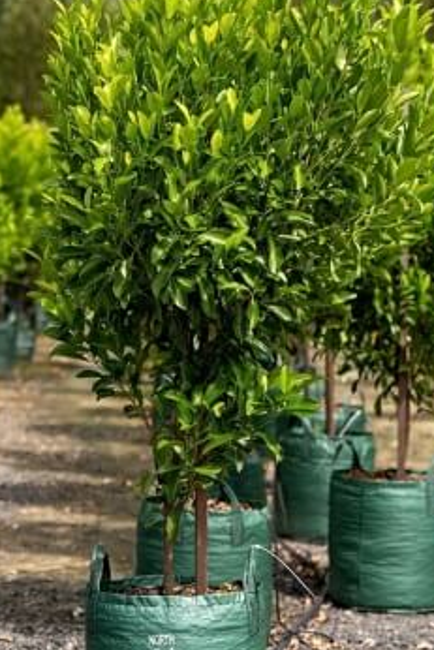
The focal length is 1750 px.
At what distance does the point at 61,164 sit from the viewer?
7.15m

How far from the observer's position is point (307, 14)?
23.2ft

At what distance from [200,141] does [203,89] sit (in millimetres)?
236

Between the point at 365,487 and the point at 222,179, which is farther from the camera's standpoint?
the point at 365,487

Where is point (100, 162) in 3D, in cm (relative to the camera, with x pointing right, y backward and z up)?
(-44, -665, 62)

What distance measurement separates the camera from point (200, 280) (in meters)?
6.75

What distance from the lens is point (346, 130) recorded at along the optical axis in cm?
705

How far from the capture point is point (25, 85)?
182 ft

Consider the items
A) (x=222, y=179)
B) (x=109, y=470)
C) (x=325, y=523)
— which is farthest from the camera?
(x=109, y=470)

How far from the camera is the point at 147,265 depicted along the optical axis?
6.91m

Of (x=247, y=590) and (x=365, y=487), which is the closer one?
(x=247, y=590)

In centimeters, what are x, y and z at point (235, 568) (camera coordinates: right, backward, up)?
(10, -940, -129)

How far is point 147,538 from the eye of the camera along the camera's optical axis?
9565 millimetres

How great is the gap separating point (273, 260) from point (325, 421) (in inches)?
253

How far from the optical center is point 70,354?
7.27 m

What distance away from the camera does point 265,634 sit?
7084 mm

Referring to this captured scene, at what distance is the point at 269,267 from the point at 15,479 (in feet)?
27.6

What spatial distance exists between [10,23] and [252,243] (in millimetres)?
51625

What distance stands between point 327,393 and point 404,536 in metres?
2.57

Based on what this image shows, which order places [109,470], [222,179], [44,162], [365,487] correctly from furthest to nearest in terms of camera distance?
1. [44,162]
2. [109,470]
3. [365,487]
4. [222,179]

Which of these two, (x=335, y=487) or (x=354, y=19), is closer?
(x=354, y=19)

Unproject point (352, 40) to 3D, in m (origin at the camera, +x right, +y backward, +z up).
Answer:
(0.55, -7.06, 1.15)

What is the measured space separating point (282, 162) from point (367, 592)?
3.91 meters
